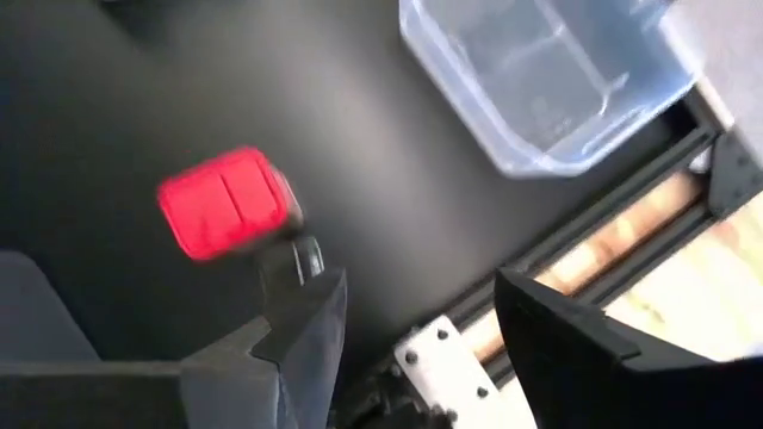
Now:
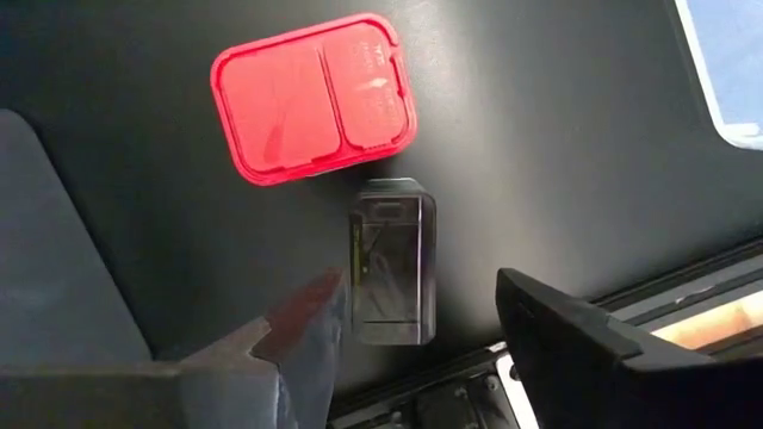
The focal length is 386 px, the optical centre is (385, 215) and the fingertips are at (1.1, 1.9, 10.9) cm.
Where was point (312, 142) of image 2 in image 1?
[224, 224]
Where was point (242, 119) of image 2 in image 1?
[181, 220]
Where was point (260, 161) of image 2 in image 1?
[196, 244]
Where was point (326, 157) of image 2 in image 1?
[234, 233]
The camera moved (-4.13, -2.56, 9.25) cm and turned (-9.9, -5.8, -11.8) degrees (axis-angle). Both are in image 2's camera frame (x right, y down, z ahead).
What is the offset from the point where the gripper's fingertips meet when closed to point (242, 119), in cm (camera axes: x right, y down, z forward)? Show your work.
Same point in image 1: (181, 220)
Lens distortion: small, but the shift is too small to rely on once the turn is undone
Estimated depth ≈ 12.9 cm
Right of the camera = (x − centre x) × depth / focal length = (242 − 385) × 12.9 / 386 = -4.8 cm
Down from the camera = (y − centre y) × depth / focal length = (119 − 215) × 12.9 / 386 = -3.2 cm
From the fingertips = (right, down, depth) − fingertips = (-4.8, -3.2, 12.9) − (1.1, 1.9, 10.9) = (-5.9, -5.1, 2.0) cm
Is that point where the fingertips would close? no
